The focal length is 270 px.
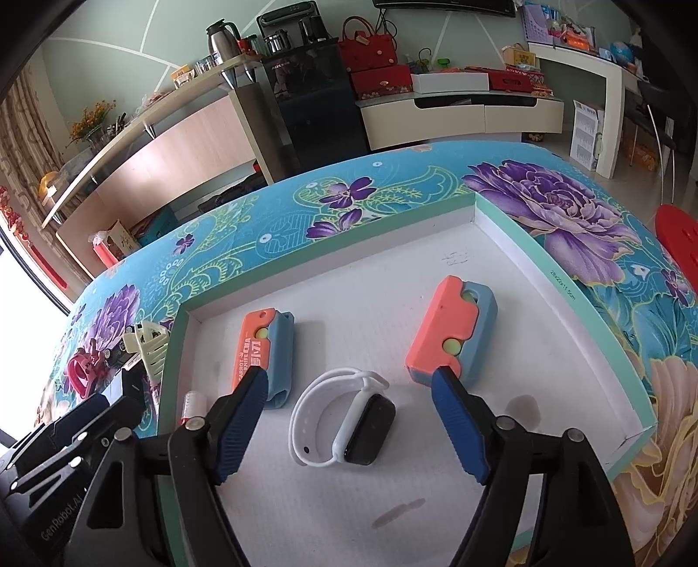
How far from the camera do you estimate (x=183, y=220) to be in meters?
1.51

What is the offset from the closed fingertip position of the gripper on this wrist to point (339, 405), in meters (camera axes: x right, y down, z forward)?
(-0.006, 0.027, 0.023)

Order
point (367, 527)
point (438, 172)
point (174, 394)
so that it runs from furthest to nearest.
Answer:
point (438, 172) > point (174, 394) > point (367, 527)

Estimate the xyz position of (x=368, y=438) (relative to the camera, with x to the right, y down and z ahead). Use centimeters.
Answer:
(1.0, 6.5, 11.3)

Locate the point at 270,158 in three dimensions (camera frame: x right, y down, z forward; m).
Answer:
(-0.311, -0.571, 0.939)

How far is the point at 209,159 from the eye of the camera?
1151 mm

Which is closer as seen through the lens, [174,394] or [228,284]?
[174,394]

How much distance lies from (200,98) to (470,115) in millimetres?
1461

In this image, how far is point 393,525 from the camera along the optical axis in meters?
0.10

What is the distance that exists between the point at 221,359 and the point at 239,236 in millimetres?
165

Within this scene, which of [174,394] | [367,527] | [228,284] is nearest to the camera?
[367,527]

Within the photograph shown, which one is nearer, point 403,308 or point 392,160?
point 403,308

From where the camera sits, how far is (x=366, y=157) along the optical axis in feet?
1.13

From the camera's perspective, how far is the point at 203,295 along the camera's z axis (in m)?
0.22

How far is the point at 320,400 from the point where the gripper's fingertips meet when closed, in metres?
0.03

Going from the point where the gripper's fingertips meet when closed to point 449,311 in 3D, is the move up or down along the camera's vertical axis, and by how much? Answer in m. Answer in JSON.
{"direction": "up", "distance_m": 0.030}

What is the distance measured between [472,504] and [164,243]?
50.3cm

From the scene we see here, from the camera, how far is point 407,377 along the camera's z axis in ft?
0.50

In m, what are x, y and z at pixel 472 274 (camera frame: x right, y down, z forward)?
(0.094, -0.020, 0.186)

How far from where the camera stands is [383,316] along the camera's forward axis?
18.5 cm

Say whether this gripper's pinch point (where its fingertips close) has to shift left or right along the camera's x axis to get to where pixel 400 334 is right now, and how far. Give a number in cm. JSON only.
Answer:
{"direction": "right", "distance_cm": 3.4}

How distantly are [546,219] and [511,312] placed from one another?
0.413ft

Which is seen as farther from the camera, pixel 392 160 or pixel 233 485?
pixel 392 160

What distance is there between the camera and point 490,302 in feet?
0.48

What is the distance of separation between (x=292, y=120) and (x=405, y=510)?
4.162 ft

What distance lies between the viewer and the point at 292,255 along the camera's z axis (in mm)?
213

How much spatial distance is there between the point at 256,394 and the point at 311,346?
0.09 m
